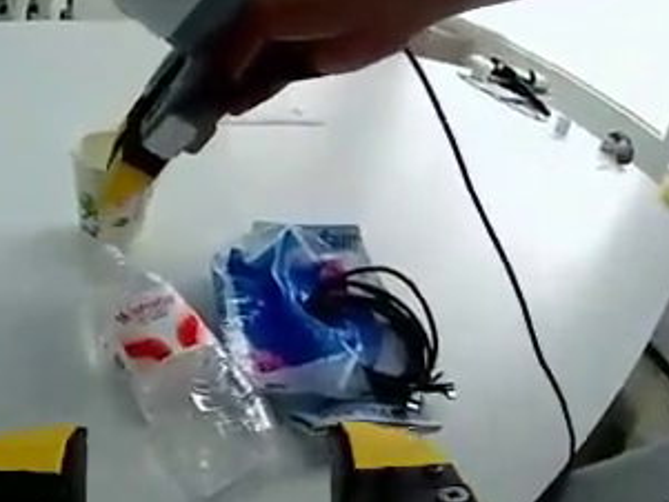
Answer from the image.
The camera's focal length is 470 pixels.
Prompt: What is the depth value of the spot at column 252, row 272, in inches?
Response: Approximately 13.9 inches.

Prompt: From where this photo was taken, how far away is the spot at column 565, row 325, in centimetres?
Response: I'd say 49.3 centimetres.

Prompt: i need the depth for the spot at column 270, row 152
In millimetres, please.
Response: Maybe 575 millimetres.

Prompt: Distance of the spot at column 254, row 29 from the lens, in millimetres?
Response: 233 millimetres, roughly.

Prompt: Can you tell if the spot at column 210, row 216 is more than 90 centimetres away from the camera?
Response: no

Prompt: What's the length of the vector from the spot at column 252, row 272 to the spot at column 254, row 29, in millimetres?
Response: Around 182 millimetres, point to point.

